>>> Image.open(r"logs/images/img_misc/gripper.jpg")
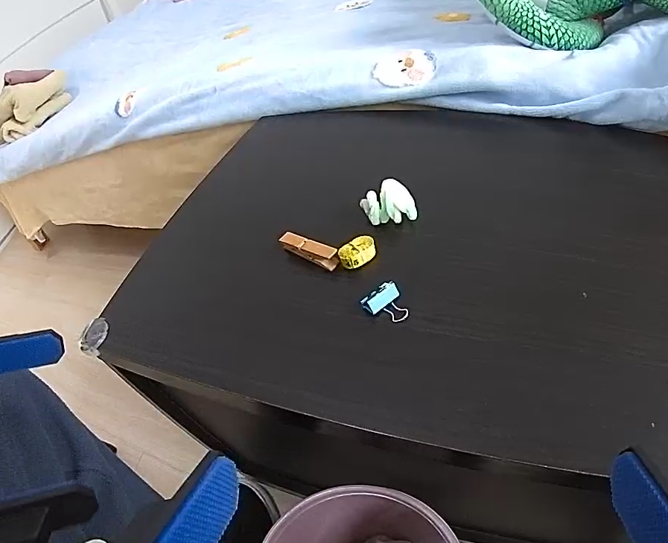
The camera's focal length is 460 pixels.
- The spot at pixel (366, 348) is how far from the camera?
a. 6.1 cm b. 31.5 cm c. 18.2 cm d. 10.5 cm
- b
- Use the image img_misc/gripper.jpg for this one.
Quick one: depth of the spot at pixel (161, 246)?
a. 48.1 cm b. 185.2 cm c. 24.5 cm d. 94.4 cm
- a
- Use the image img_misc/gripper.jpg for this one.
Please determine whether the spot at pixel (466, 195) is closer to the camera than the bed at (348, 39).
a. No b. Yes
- b
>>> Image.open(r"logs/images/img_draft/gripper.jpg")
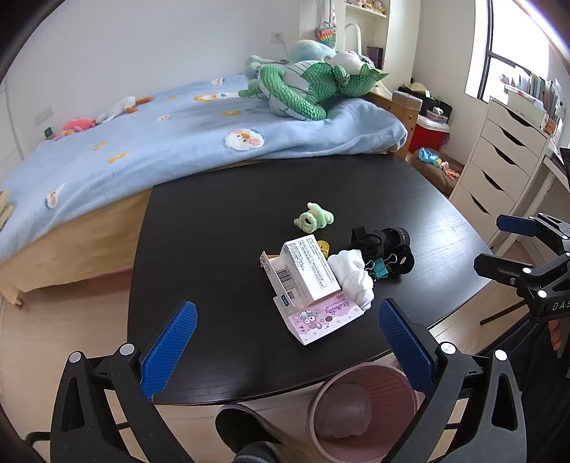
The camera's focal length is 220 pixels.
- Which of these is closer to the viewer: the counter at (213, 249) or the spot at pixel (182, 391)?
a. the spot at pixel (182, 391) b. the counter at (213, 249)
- a
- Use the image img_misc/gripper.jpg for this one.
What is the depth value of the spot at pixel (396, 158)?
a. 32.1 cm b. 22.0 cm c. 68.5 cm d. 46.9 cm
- d
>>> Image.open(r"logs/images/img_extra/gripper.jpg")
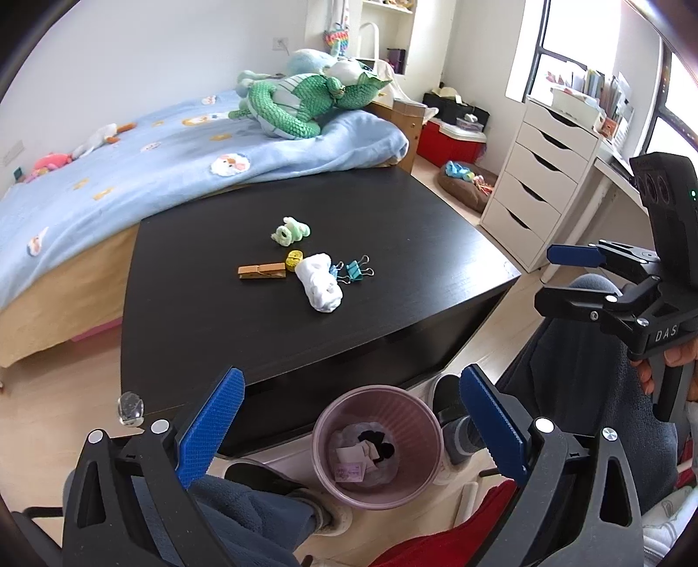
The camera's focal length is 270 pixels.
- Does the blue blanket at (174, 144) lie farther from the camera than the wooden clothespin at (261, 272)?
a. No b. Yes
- b
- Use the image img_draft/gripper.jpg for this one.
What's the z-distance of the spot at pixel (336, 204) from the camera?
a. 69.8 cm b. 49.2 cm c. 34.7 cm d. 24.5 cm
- c
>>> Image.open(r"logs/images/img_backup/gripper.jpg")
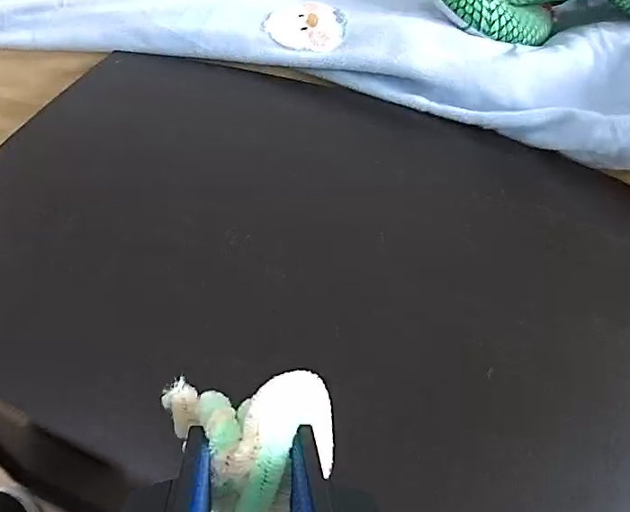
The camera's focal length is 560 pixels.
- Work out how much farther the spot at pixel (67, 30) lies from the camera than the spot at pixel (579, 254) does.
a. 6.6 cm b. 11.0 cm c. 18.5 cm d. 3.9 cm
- c
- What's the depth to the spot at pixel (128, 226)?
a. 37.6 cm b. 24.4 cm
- a
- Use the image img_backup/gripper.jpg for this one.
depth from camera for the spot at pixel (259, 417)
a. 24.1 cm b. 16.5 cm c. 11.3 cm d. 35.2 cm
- c
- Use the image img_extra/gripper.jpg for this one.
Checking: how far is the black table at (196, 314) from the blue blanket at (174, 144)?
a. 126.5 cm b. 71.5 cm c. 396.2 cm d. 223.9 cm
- b
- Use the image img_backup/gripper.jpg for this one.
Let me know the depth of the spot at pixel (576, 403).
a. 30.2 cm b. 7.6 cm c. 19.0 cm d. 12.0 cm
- a
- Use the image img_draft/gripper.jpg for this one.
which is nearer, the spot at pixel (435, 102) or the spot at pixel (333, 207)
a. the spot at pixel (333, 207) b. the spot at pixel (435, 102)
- a
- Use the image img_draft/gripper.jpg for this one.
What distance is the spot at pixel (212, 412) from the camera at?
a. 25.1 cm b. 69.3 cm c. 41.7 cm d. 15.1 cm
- c
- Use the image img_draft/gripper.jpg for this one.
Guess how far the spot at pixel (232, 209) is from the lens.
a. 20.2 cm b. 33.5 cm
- b
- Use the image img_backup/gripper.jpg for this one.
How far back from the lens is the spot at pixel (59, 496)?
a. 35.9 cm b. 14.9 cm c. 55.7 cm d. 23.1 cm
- c
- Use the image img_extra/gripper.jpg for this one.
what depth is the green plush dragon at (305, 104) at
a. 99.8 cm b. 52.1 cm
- b
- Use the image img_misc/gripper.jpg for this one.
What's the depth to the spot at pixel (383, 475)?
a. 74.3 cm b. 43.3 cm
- b
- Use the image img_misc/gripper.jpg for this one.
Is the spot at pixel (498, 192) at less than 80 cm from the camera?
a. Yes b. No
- a
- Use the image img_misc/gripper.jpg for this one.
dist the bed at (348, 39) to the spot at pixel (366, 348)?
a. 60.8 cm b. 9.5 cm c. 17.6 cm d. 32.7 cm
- a
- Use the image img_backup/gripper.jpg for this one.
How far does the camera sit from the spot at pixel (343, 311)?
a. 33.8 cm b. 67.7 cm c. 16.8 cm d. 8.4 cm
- a
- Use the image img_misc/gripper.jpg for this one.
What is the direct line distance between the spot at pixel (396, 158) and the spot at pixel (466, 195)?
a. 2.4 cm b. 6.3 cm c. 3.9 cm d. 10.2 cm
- d
